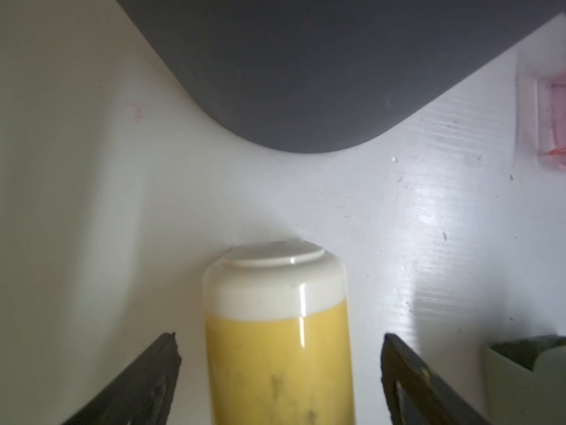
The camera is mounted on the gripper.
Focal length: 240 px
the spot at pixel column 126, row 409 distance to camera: 2.5 inches
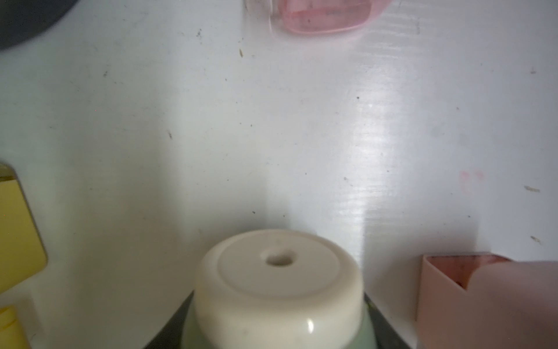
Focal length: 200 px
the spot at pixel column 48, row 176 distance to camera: 4.2 inches
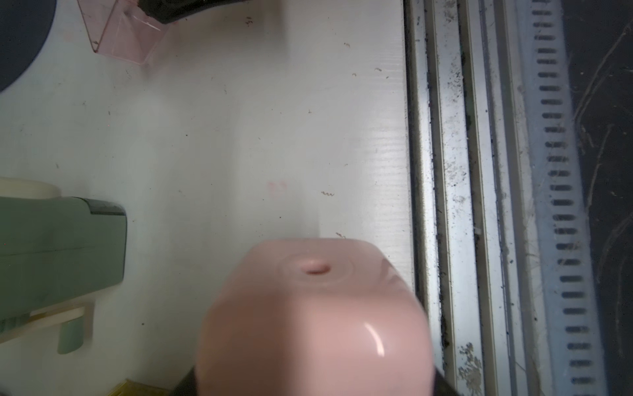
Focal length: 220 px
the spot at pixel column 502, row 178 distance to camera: 7.0 inches
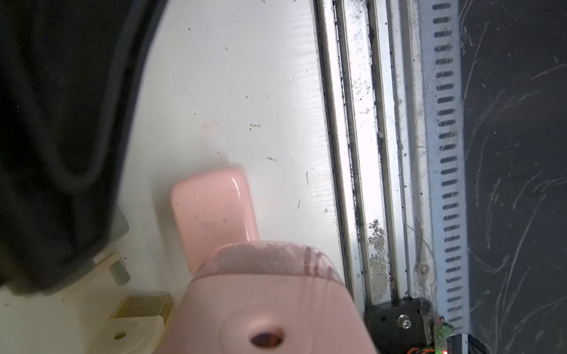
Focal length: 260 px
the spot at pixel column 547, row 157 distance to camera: 11.5 inches
